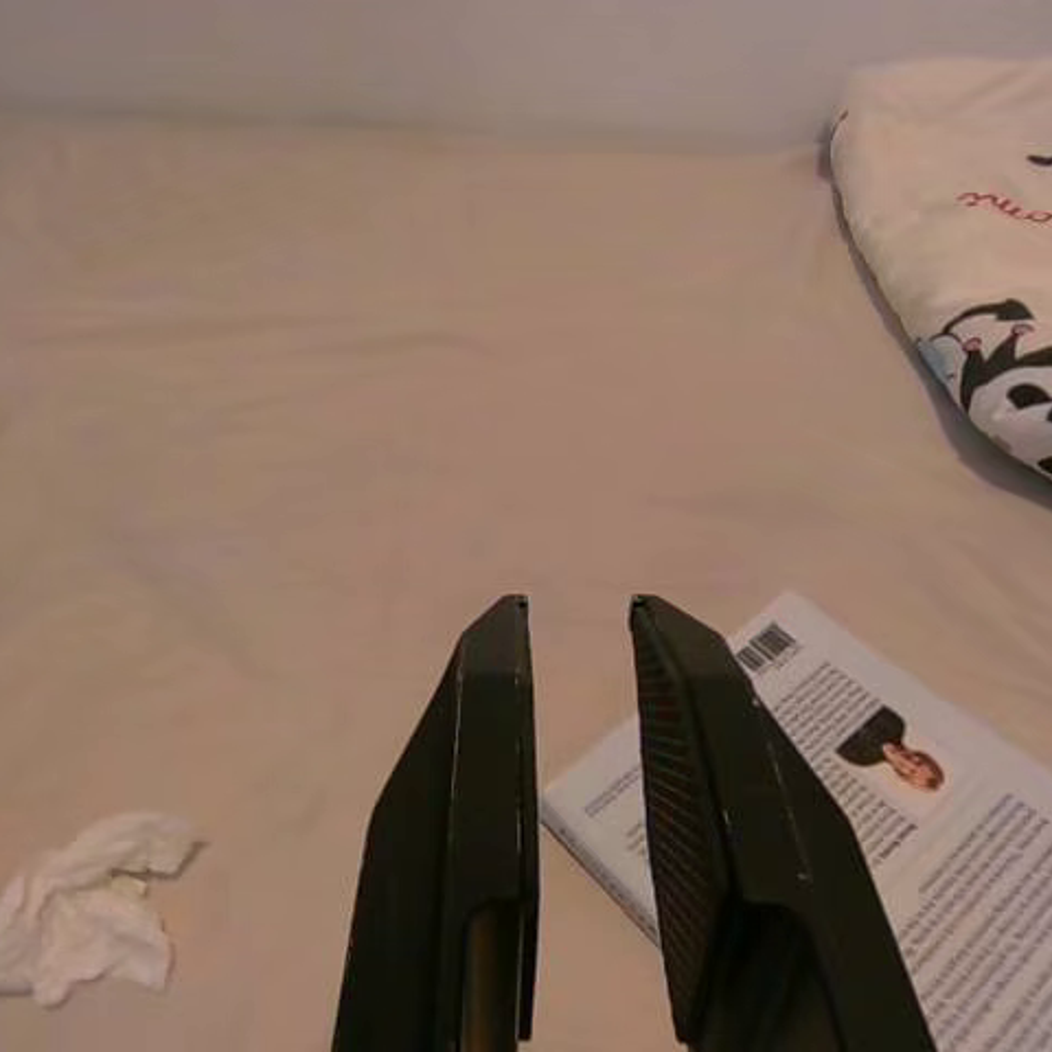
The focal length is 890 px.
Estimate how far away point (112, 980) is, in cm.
28.1
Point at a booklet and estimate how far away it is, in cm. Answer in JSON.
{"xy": [1046, 919], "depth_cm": 27.6}
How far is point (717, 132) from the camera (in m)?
0.828
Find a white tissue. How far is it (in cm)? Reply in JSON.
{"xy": [71, 921], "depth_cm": 29.0}
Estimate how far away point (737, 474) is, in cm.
47.7
